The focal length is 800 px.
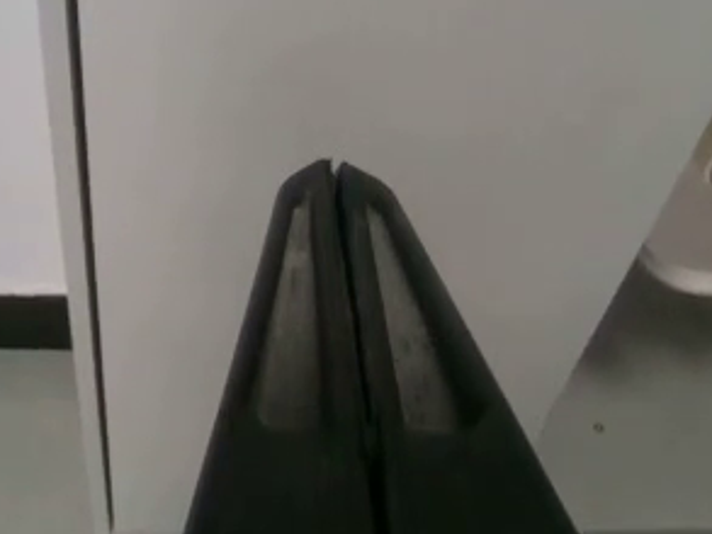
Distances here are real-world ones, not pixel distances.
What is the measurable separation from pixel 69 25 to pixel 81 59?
14mm

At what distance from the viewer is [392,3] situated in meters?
0.267

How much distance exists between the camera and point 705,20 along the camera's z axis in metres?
0.298

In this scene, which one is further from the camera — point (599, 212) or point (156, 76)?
point (599, 212)

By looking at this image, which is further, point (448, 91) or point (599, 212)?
point (599, 212)

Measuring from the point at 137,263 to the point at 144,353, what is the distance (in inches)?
2.35

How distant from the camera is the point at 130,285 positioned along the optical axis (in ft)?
1.099

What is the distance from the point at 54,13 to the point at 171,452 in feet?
0.865

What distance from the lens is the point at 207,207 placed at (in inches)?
12.33

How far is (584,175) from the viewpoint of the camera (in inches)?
13.48

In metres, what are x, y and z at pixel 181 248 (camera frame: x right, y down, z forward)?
(-0.073, -0.008, 0.326)

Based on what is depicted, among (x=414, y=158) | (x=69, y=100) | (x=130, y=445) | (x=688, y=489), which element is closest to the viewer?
(x=69, y=100)

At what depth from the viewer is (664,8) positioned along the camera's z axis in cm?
29.1

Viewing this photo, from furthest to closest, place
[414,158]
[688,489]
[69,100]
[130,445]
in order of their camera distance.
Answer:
[688,489] → [130,445] → [414,158] → [69,100]

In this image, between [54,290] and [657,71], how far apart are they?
1.885 feet

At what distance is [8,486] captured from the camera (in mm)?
673

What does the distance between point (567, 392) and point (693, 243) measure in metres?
0.252

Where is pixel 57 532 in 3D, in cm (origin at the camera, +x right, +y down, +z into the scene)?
(-25.3, 22.4, 65.8)

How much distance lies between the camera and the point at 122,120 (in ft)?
0.906

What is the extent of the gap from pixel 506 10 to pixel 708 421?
0.521 meters

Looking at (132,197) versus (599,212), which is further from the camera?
(599,212)

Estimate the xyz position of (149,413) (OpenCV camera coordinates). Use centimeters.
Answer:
(-10.6, 7.5, 40.2)

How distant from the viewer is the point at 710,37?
30.4cm
